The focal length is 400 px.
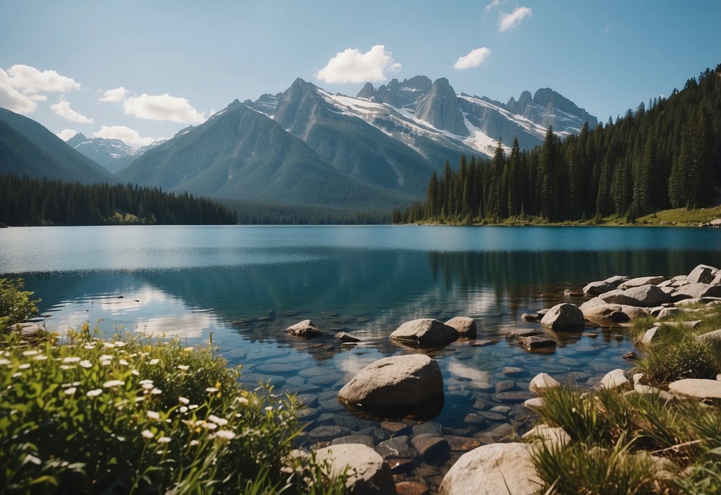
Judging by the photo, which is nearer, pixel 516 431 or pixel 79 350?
pixel 79 350

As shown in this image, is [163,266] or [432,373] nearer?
[432,373]

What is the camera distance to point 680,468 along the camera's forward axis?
4934 mm

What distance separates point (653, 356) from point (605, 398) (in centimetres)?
655

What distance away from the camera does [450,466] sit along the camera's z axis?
25.8ft

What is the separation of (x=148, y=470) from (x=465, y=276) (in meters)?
35.9

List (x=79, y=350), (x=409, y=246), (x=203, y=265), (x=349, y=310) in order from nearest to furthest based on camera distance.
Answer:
(x=79, y=350)
(x=349, y=310)
(x=203, y=265)
(x=409, y=246)

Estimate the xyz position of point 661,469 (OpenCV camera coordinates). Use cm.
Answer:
(351, 259, 462)

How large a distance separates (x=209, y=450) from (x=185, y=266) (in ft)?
148

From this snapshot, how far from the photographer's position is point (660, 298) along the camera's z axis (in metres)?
22.4

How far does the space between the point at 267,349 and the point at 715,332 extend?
15.3 m

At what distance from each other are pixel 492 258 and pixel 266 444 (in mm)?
48427

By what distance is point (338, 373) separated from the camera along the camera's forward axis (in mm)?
13617

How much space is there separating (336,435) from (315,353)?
22.3 ft

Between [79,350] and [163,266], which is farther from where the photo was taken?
[163,266]

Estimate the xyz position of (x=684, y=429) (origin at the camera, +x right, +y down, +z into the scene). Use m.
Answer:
(4.44, 2.49, 5.43)

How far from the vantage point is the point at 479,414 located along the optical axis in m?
10.2

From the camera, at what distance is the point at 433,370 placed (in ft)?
37.4

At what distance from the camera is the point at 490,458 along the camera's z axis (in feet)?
20.4

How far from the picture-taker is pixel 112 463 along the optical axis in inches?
146

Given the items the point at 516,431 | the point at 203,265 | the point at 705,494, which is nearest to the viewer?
the point at 705,494

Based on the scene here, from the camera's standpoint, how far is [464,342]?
17.2 meters

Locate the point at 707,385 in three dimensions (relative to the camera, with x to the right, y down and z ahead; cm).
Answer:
(769, 305, 878)
